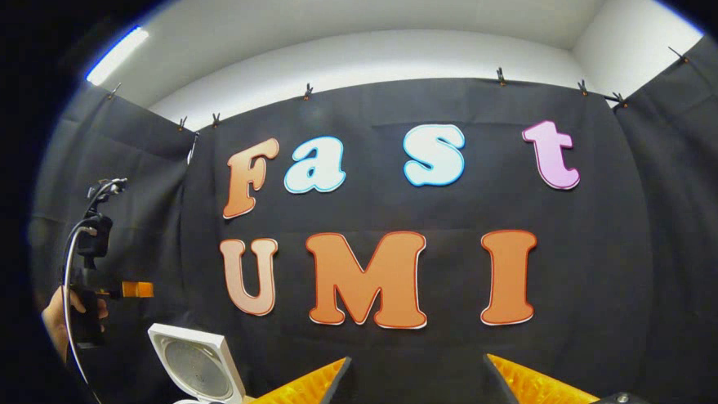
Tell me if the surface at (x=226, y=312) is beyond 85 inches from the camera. No.
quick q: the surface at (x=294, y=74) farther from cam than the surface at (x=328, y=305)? Yes.
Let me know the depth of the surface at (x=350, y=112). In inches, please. 37.3 inches.
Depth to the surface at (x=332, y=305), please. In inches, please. 29.2 inches.
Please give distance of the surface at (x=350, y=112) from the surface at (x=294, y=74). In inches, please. 25.3 inches.
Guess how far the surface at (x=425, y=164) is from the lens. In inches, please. 31.0 inches.
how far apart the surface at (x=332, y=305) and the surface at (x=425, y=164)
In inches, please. 22.3 inches.
